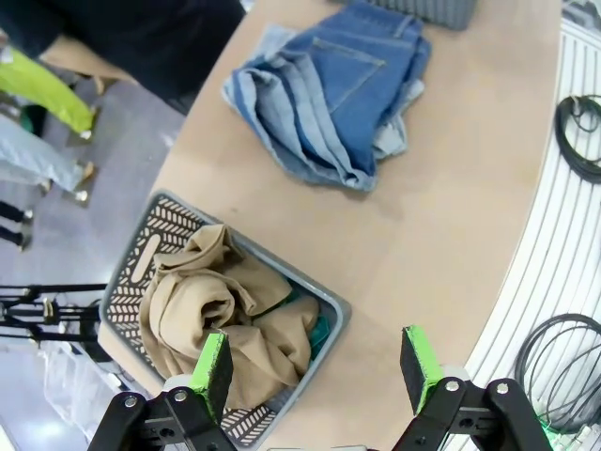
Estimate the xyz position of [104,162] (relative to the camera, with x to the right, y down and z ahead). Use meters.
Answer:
(-1.249, -0.412, 1.907)

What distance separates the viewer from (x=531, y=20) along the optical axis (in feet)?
1.383

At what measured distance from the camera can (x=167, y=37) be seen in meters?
0.597

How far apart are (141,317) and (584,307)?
727mm

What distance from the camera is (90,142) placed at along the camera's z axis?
6.570 ft

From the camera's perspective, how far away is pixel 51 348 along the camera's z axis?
176.3 centimetres

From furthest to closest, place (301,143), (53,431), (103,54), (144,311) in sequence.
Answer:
(53,431)
(103,54)
(301,143)
(144,311)

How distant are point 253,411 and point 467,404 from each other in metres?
0.417

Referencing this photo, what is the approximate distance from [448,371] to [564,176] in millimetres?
620

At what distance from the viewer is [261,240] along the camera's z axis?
0.513 meters

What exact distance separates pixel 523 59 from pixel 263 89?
0.424 metres

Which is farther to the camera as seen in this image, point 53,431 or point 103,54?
point 53,431

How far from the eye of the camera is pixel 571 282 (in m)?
0.470

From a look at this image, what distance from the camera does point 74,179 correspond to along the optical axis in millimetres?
1794

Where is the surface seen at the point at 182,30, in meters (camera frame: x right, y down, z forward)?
(-0.247, -0.413, 0.606)

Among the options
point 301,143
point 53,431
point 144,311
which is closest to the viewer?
point 144,311

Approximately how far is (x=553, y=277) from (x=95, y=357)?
7.074 feet

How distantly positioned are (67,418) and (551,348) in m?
2.451

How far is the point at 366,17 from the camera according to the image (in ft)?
1.529

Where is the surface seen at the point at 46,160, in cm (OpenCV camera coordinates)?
(-146.1, -38.2, 155.0)

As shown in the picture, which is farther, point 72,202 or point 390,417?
point 72,202

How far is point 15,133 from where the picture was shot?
4.275 ft

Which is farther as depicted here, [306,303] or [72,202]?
[72,202]
